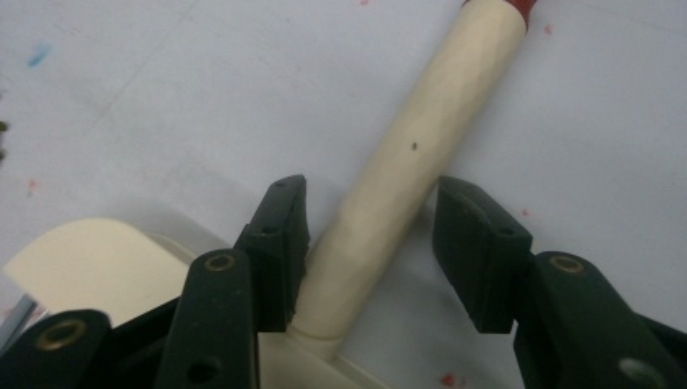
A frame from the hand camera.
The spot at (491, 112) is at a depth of 0.124 metres.
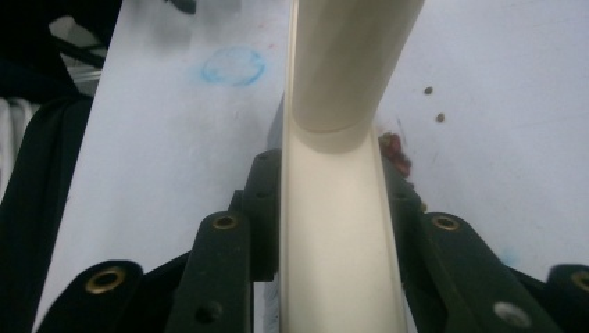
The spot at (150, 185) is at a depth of 0.179 metres.
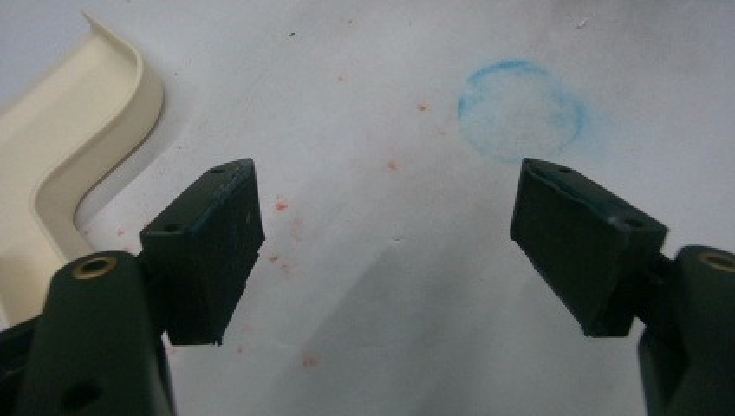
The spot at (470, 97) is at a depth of 0.150 metres.
